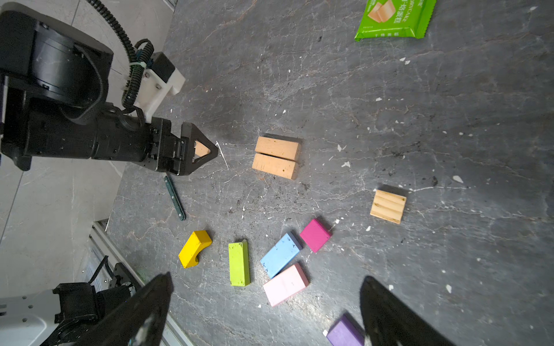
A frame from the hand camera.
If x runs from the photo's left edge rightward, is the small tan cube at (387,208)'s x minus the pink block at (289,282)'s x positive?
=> yes
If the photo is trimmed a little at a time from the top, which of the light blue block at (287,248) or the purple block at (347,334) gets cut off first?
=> the light blue block
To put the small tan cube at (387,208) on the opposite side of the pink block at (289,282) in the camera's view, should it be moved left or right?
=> left
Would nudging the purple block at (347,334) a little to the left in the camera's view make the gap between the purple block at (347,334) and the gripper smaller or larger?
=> smaller
